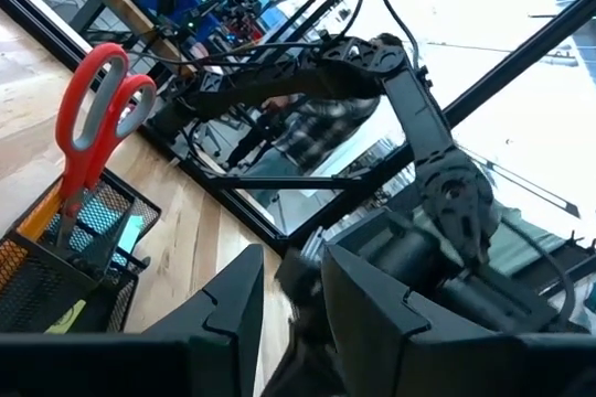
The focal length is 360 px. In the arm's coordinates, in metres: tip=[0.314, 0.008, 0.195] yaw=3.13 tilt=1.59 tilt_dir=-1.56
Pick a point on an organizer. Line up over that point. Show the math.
Organizer: at (28, 282)
Where the gripper would land: below the image
Gap right in the image ≈ -0.062 m
Gap up in the image ≈ 0.080 m
Image right, in the arm's axes = (cos(yaw), sin(yaw)) = (cos(3.13), sin(3.13)) = (-1.000, 0.012)
Image up, in the arm's axes = (-sin(yaw), cos(yaw)) = (-0.012, -1.000)
Move = gap right × image right + gap up × image up = -0.062 × (-1.000, 0.012) + 0.080 × (-0.012, -1.000) = (0.061, -0.081) m
Target = tip + move = (0.314, 0.008) + (0.061, -0.081) = (0.375, -0.073) m
Length of the move = √(0.061² + (-0.081)²) = 0.101 m
Lined up already (within 0.02 m)? 0.101 ≥ 0.02, so no
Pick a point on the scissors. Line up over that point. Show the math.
Scissors: at (86, 149)
Where the gripper would land: below the image
Gap right in the image ≈ -0.095 m
Gap up in the image ≈ 0.124 m
Image right, in the arm's axes = (cos(yaw), sin(yaw)) = (cos(3.13), sin(3.13)) = (-1.000, 0.012)
Image up, in the arm's axes = (-sin(yaw), cos(yaw)) = (-0.012, -1.000)
Move = gap right × image right + gap up × image up = -0.095 × (-1.000, 0.012) + 0.124 × (-0.012, -1.000) = (0.094, -0.125) m
Target = tip + move = (0.314, 0.008) + (0.094, -0.125) = (0.408, -0.117) m
Length of the move = √(0.094² + (-0.125)²) = 0.156 m
Lined up already (within 0.02 m)? 0.156 ≥ 0.02, so no
